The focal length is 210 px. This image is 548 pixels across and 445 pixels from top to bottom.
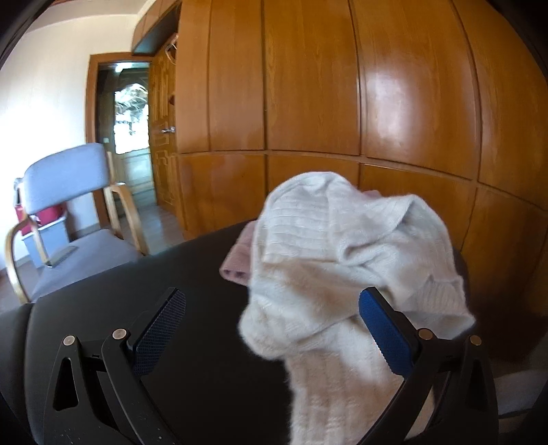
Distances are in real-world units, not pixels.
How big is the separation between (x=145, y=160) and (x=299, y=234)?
142.21 inches

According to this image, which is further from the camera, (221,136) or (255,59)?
(221,136)

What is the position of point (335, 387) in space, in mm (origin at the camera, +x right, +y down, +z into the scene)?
(58, 140, 138)

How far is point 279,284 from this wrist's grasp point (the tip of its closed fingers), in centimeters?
7.6

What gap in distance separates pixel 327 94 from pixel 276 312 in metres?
0.61

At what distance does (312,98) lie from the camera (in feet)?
1.85

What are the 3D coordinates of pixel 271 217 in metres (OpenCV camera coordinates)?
(0.004, -0.016, 0.324)

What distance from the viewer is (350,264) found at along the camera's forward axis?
22.4 centimetres

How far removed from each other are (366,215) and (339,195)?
0.06m

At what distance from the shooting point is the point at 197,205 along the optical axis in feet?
4.08

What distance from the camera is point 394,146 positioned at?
47.8 cm

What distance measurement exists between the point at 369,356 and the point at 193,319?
21.8 cm

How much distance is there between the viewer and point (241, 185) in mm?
916

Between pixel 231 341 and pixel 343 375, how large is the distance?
0.436ft

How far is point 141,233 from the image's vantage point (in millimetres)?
560

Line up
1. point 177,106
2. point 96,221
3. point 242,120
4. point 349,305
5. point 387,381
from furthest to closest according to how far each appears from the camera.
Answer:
1. point 96,221
2. point 177,106
3. point 242,120
4. point 349,305
5. point 387,381

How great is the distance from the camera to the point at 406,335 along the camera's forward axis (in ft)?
0.20

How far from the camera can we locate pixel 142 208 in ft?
8.14

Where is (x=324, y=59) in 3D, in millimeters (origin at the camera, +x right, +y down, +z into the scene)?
(170, -517, 475)

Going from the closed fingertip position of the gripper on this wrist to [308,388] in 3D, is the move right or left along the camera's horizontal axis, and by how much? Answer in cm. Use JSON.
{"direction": "right", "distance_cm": 3.3}

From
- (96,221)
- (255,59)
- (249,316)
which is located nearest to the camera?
(249,316)

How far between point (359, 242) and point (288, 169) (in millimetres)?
553

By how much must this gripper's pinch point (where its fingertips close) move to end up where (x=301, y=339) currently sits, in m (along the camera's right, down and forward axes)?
(0.030, 0.073, 0.055)

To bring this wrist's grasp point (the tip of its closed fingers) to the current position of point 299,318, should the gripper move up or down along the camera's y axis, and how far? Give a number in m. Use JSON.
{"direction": "down", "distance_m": 0.051}

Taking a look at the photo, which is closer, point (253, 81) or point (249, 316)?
point (249, 316)

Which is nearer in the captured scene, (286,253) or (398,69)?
(286,253)

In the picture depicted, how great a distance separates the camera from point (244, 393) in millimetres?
158
